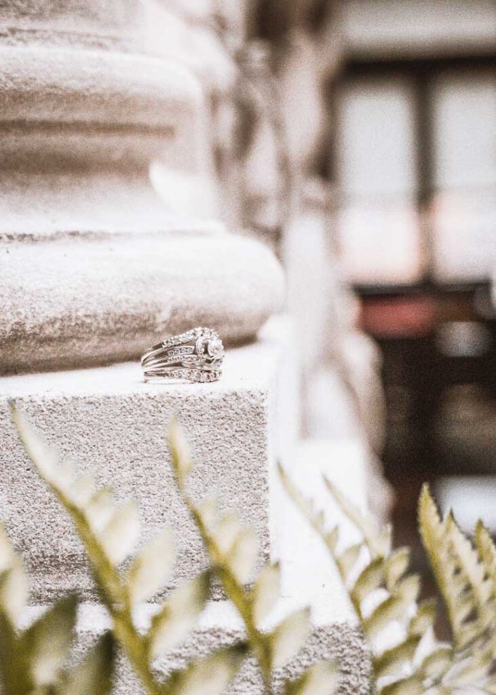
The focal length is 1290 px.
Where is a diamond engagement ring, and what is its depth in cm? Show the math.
Location: (185, 357)
Edge pixels: (141, 366), (223, 350)
Apparent span = √((223 - 141)² + (366 - 350)²) = 84 px
True span ≈ 2.2 cm
Distance = focal length × true span / apparent span = 1290 × 2.2 / 84 = 33.8 cm
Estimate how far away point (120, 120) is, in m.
0.378
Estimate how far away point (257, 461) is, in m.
0.327
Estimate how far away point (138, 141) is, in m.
0.388
